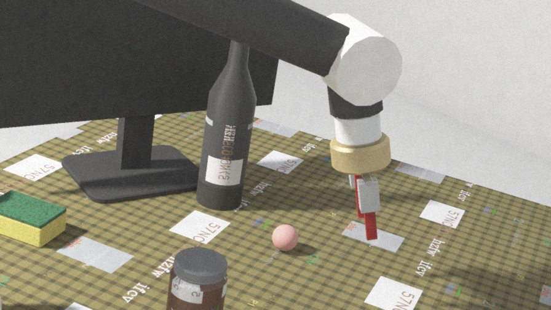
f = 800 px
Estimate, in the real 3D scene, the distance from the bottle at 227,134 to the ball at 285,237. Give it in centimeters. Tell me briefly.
From the bottle at 227,134 to the ball at 285,237 it is 19 centimeters.
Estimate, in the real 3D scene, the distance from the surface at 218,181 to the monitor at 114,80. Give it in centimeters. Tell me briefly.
From the surface at 218,181 to the monitor at 114,80 it is 23 centimeters.
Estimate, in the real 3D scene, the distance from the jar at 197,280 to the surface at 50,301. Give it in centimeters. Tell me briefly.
From the jar at 197,280 to the surface at 50,301 it is 25 centimeters.
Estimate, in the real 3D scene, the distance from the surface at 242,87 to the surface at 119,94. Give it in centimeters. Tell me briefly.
From the surface at 242,87 to the surface at 119,94 it is 21 centimeters.
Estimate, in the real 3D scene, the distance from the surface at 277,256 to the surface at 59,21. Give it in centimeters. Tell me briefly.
From the surface at 277,256 to the surface at 59,21 it is 48 centimeters.
